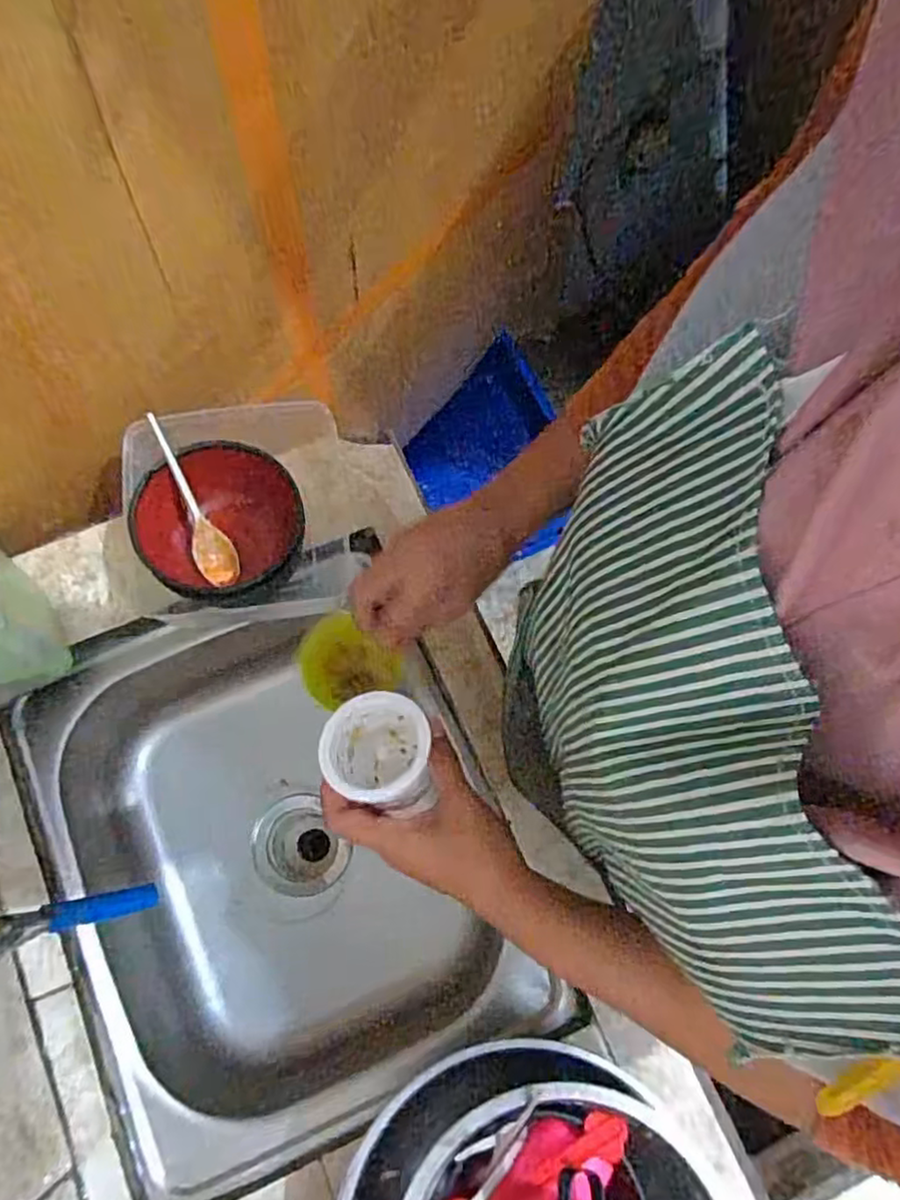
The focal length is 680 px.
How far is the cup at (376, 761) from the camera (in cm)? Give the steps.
Opposite edges: (379, 691), (380, 814)
True size ≈ 8.6 cm
Size in pixels = √((380 − 379)² + (814 − 691)²) = 123 px
Distance from the camera = focal length × true size / size in pixels = 680 × 8.6 / 123 = 47.5 cm
